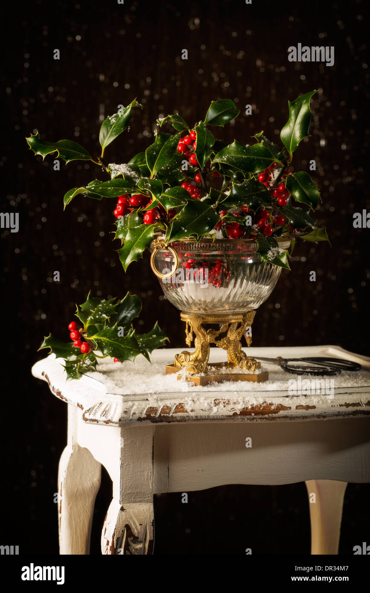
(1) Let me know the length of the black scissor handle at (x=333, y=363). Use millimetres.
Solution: 77
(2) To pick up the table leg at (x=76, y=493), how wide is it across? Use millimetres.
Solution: 42
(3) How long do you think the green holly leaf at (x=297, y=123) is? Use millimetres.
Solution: 68
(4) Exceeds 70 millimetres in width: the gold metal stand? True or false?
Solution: true
